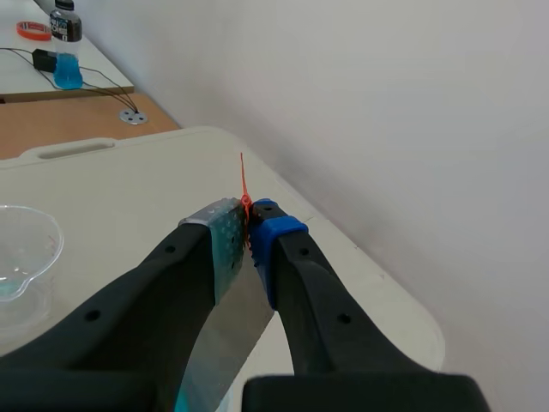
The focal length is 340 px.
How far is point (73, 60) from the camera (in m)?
0.894
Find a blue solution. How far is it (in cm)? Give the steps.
Pixel: (67, 76)
Opposite edges: (68, 53), (68, 88)
Span in pixels = 88 - 53 = 35 px
Real span ≈ 9.0 cm
Distance from the camera = focal length · real span / span in pixels = 340 · 9.0 / 35 = 87.4 cm
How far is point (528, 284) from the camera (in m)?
0.515
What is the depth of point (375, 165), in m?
0.622
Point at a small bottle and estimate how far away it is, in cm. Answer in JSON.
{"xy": [65, 21], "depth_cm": 80.0}
